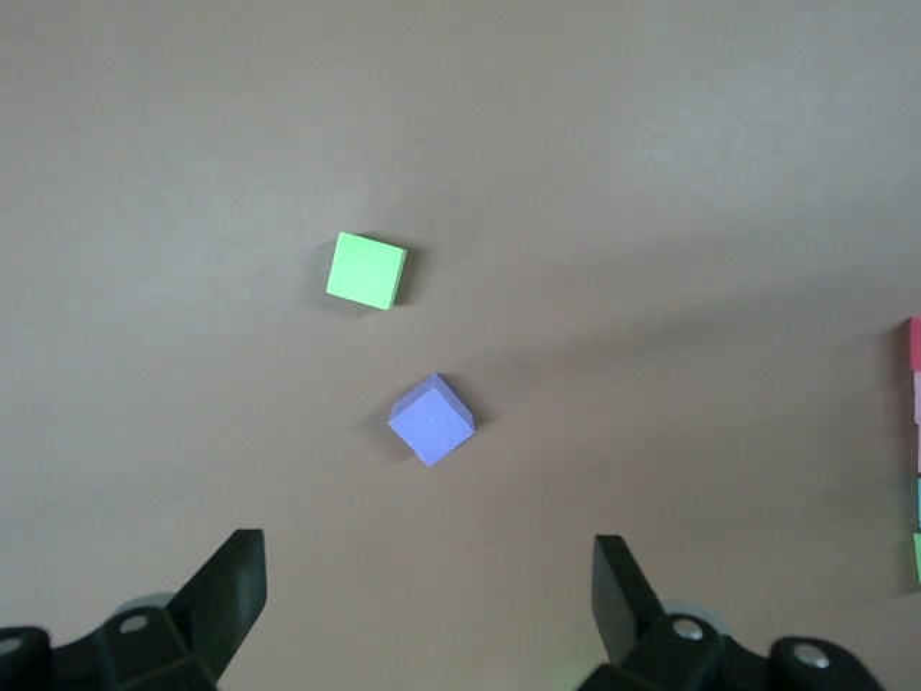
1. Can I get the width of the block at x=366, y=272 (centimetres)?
6.4 centimetres
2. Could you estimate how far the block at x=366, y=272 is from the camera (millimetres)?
517 millimetres
